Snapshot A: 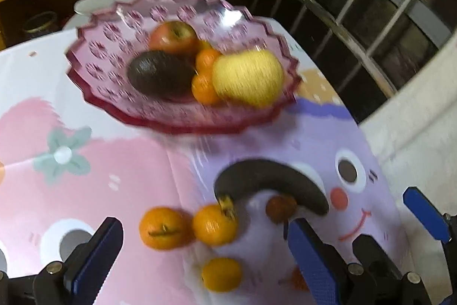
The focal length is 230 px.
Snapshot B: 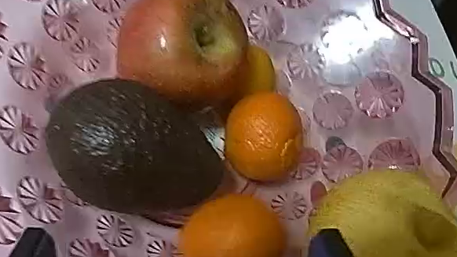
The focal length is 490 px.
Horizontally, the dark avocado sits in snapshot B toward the left.
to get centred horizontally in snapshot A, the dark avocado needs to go right.
